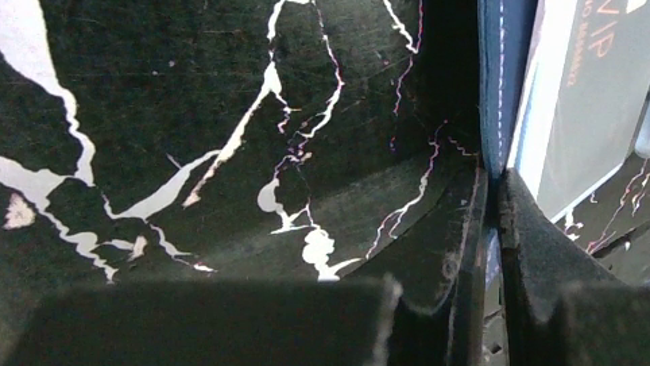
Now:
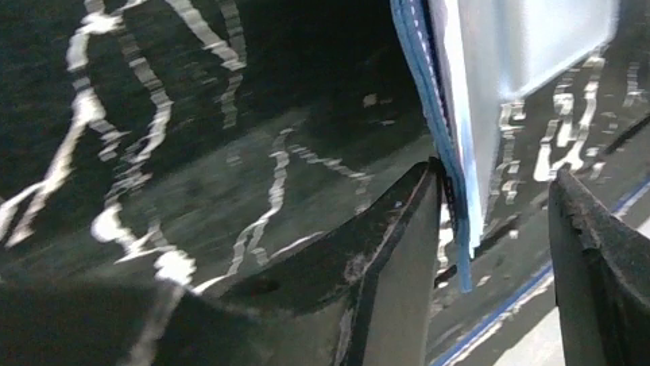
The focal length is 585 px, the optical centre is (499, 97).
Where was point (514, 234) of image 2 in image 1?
[627, 245]
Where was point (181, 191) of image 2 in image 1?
[338, 171]
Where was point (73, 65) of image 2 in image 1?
[269, 35]
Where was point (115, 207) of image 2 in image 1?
[276, 181]
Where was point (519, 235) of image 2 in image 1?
[631, 247]
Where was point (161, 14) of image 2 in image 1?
out of view
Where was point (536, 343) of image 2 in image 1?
hidden
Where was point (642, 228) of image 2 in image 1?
out of view
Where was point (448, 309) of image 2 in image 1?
hidden
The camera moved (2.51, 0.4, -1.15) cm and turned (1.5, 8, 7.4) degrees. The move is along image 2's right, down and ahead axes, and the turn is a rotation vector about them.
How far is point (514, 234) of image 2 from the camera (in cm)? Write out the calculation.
Match in image 1: (627, 245)
Lens distortion: small
Corrected for the turn = (627, 245) rotated by (-1.5, -8, -7.4) degrees = (563, 246)
Shift in x = 563 - 514 = 49 px
Pixels from centre = 563 - 499 = 64 px
Depth = (focal length * move right - pixels from centre * move ahead) / shift = (585 * 2.51 - 64 * (-1.15)) / 49 = (1468.35 - (-73.6)) / 49 = 1541.95 / 49 = 31.5 cm
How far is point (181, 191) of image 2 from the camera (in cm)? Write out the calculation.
Match in image 1: (338, 171)
Lens distortion: small
Corrected for the turn = (338, 171) rotated by (-1.5, -8, -7.4) degrees = (258, 217)
Shift in x = 258 - 181 = 77 px
Pixels from centre = 258 - 499 = -241 px
Depth = (focal length * move right - pixels from centre * move ahead) / shift = (585 * 2.51 - (-241) * (-1.15)) / 77 = (1468.35 - 277.15) / 77 = 1191.2 / 77 = 15.5 cm
